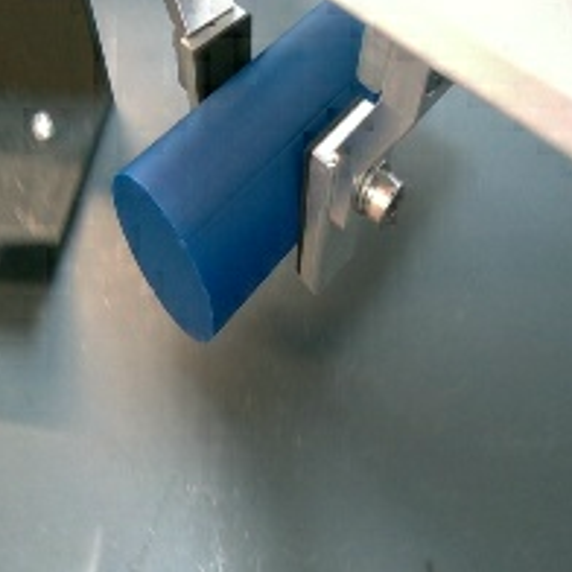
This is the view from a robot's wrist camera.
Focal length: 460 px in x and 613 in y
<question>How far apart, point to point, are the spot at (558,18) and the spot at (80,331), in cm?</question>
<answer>16 cm</answer>
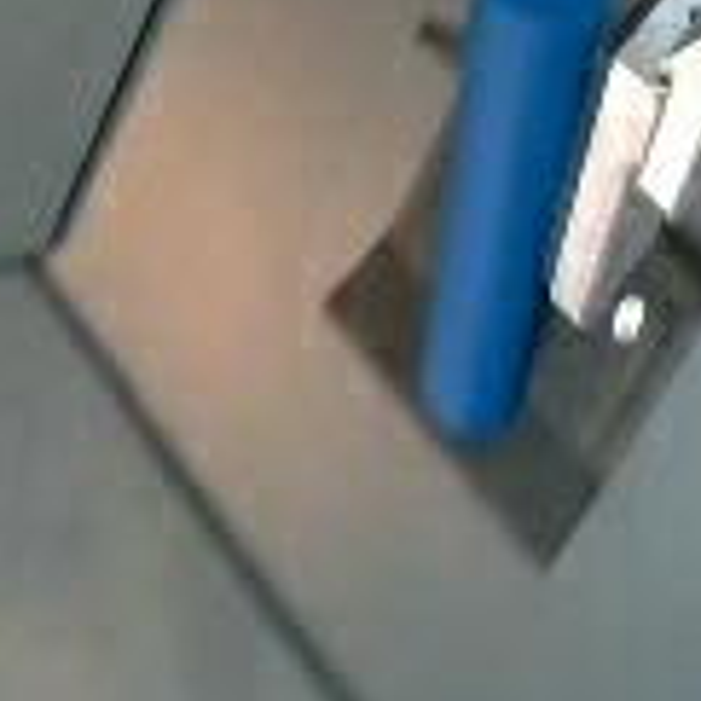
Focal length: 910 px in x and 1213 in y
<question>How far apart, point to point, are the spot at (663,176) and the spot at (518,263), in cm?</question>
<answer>19 cm</answer>
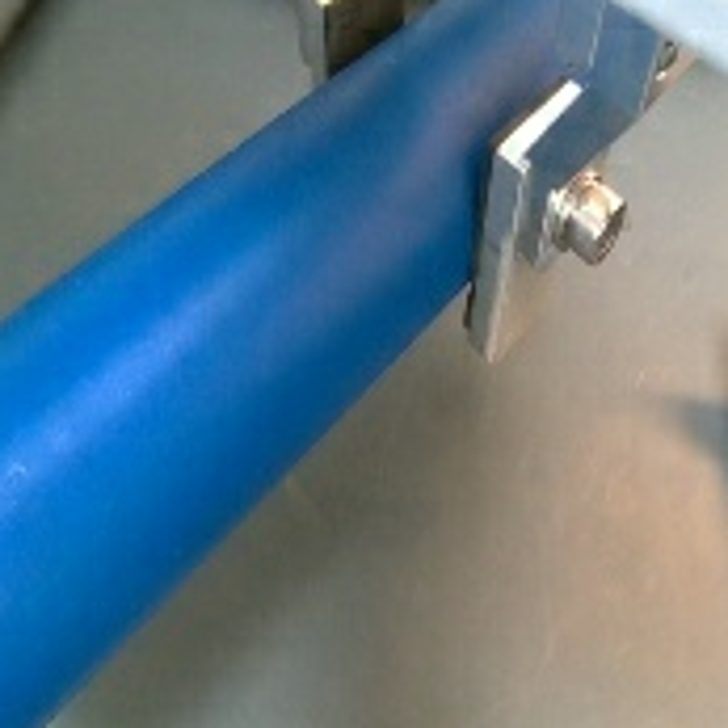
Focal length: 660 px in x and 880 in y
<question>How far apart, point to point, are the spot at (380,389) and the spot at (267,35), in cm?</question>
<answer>13 cm</answer>
